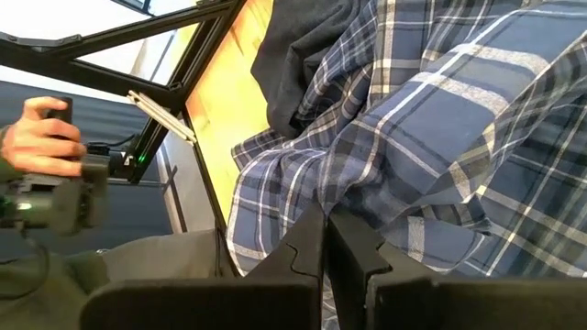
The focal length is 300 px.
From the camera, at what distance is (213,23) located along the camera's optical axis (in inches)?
21.52

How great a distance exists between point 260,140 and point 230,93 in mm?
151

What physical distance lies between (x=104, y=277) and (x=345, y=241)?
0.683 m

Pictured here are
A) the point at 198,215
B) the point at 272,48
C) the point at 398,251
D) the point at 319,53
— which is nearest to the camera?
the point at 398,251

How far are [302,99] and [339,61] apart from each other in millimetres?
81

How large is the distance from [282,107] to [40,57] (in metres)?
0.402

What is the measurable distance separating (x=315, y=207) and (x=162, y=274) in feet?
2.044

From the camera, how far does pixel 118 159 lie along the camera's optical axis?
0.705 metres

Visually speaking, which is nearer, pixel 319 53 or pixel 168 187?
pixel 319 53

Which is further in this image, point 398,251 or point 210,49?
point 210,49

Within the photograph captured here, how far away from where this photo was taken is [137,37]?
48.5 centimetres

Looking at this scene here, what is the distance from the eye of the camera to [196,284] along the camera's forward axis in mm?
35

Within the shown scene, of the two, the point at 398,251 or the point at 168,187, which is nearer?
the point at 398,251

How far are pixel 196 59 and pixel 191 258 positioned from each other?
416 millimetres

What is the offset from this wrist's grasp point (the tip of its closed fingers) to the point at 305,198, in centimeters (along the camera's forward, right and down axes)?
(1.0, -0.7, -0.5)

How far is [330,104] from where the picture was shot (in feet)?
1.058

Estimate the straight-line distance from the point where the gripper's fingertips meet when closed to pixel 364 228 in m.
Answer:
0.029

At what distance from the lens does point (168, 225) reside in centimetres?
229.8

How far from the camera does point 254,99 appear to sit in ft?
1.536

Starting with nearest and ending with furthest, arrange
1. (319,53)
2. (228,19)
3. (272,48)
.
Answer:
(319,53), (272,48), (228,19)

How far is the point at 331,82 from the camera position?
29.4 centimetres

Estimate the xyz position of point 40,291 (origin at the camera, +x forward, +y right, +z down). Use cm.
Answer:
(48.4, -42.1, 20.7)

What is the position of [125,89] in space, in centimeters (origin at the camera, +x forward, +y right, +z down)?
(55.1, -32.1, -14.3)

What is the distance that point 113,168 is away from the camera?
0.705 metres

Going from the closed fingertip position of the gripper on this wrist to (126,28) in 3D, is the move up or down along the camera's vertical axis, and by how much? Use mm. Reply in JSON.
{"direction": "up", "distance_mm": 241}

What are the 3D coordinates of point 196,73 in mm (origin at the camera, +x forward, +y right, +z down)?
(589, -199, -183)

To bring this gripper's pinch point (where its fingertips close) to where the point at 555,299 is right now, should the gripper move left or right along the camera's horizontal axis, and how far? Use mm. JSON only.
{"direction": "right", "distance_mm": 20}
